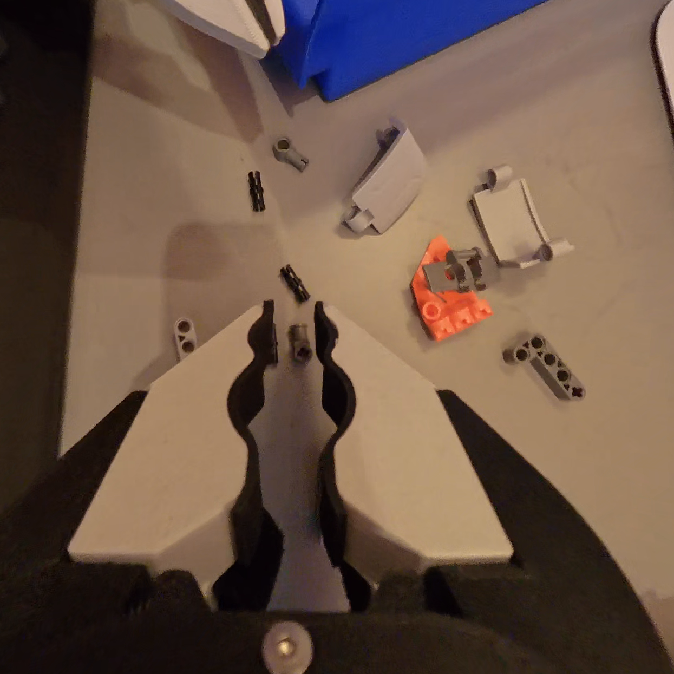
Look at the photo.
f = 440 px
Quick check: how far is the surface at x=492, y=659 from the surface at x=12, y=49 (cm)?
23.0 cm.
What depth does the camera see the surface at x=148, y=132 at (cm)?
18.0 cm.
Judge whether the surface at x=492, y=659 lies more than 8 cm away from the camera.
No.
